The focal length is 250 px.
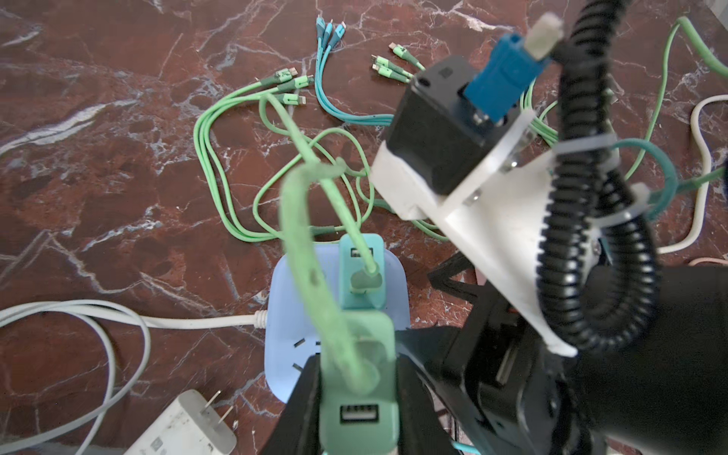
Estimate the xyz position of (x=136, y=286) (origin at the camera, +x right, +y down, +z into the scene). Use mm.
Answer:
(-171, 43, 193)

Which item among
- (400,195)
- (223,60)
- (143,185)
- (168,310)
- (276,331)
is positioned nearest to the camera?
(400,195)

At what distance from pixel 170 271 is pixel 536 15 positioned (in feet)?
1.703

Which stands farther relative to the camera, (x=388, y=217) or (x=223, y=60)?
(x=223, y=60)

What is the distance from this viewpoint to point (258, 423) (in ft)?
0.580

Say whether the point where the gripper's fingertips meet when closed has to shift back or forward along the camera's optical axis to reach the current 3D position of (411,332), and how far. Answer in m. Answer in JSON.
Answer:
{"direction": "forward", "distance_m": 0.037}

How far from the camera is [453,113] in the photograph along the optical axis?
0.239 feet

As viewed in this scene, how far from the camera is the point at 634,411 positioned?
0.073m

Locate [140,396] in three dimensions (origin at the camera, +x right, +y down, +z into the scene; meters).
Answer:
(-0.151, 0.109, 0.173)

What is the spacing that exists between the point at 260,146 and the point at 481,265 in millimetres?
223

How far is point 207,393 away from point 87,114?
0.827 ft

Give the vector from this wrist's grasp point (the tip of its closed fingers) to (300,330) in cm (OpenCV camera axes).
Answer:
(-4.0, 1.3, 7.5)

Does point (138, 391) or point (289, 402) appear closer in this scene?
point (289, 402)

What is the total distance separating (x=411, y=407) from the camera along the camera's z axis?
0.069 metres

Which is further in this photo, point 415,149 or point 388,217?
point 388,217

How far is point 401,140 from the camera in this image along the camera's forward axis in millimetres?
85

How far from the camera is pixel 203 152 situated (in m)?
0.228

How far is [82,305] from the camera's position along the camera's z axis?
18.1 cm

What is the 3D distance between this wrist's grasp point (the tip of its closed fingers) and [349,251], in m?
0.061

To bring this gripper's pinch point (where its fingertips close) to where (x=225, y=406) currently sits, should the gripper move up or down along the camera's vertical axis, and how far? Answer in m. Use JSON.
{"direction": "down", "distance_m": 0.067}

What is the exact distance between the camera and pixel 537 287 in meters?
0.071

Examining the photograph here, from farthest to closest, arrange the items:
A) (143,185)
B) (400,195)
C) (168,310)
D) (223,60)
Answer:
1. (223,60)
2. (143,185)
3. (168,310)
4. (400,195)

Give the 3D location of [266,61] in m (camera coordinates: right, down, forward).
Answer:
(-0.102, -0.164, 0.272)

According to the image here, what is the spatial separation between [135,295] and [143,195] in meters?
0.077

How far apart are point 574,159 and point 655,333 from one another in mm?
53

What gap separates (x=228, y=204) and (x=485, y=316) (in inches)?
8.13

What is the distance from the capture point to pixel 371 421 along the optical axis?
8.5cm
